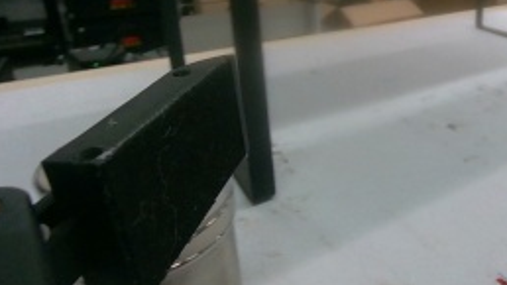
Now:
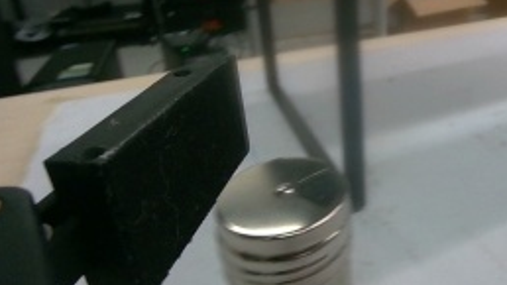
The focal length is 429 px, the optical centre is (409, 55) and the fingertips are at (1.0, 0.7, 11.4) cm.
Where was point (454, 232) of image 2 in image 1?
[376, 215]
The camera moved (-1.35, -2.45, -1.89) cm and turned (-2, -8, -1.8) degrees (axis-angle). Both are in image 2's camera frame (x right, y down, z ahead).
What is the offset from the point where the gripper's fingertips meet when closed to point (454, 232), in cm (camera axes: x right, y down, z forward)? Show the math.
Match in image 1: (376, 215)
Lens distortion: small
With the camera's turn undone = (376, 215) rotated by (2, 8, 1.8) degrees = (431, 198)
Parallax in y = 198 - 232 = -34 px
Pixels from centre = 198 - 55 = 143 px
Depth = (focal length * move down - pixels from centre * move ahead) / parallax = (429 * (-2.45) - 143 * (-1.89)) / (-34) = (-1051.05 - (-270.27)) / (-34) = -780.78 / (-34) = 23.0 cm
Right of the camera = (x - centre x) * depth / focal length = (454 - 409) * 23.0 / 429 = 2.4 cm
Down from the camera = (y - centre y) * depth / focal length = (232 - 55) * 23.0 / 429 = 9.5 cm
From the fingertips = (right, down, depth) - fingertips = (2.4, 9.5, 23.0) - (1.0, 0.7, 11.4) = (1.4, 8.8, 11.6) cm
Is that point where the fingertips would close? no
